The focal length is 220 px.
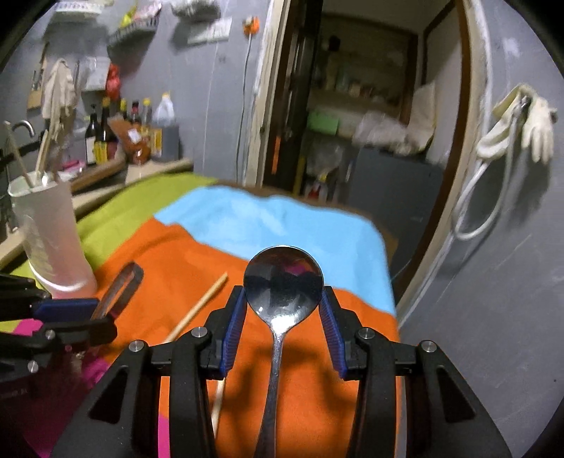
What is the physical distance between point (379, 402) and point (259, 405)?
109 mm

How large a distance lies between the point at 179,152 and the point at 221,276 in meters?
0.673

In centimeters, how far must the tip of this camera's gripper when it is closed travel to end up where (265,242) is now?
16.0

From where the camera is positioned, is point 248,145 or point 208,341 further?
point 248,145

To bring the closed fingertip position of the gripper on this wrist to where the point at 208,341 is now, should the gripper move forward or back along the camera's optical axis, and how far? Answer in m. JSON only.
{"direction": "back", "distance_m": 0.056}

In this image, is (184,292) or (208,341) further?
(184,292)

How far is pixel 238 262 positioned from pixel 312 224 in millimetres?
138

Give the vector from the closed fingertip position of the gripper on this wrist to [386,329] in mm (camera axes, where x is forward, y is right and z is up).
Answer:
(55, 107, -58)

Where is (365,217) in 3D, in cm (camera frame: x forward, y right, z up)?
(37.6, 15.6, 3.3)

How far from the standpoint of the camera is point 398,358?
6.4 cm

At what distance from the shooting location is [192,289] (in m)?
0.203

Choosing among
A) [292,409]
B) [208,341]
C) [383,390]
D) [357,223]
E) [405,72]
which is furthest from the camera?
[405,72]

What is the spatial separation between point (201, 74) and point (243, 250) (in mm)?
670

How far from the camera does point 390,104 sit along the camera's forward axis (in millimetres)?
1412

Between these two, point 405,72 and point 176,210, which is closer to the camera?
point 176,210

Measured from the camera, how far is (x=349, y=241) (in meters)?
0.302

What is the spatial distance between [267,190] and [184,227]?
0.723 feet

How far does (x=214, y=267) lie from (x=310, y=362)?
14.6cm

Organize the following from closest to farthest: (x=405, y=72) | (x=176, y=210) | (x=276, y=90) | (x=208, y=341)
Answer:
1. (x=208, y=341)
2. (x=176, y=210)
3. (x=276, y=90)
4. (x=405, y=72)

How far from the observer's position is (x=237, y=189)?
43.3 cm

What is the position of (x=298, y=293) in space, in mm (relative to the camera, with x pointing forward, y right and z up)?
(109, 9, -30)

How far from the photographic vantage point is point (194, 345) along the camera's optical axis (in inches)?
2.69

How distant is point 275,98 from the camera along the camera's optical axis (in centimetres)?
61.8

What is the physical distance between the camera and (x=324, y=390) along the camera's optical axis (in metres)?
0.130

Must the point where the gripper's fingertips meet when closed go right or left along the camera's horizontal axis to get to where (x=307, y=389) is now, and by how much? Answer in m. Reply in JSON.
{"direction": "right", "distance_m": 0.019}

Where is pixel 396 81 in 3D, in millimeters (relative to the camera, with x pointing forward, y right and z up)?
(1290, 988, 1301)

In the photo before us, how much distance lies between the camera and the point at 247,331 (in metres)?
0.173
